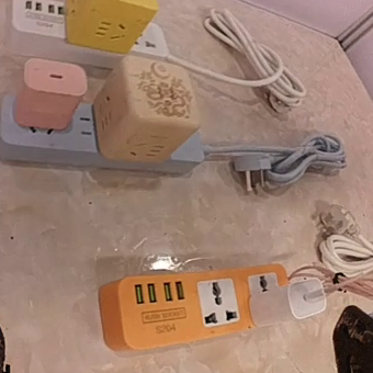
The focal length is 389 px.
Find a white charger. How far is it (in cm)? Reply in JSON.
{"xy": [294, 300], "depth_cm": 24.6}
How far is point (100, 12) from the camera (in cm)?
29.3
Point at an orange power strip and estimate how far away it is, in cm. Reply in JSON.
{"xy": [190, 303], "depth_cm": 25.2}
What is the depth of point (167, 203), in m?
0.326
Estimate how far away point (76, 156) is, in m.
0.282
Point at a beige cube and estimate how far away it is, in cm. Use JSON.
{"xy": [146, 105], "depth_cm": 24.8}
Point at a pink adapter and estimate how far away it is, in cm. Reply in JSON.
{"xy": [50, 91], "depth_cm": 23.6}
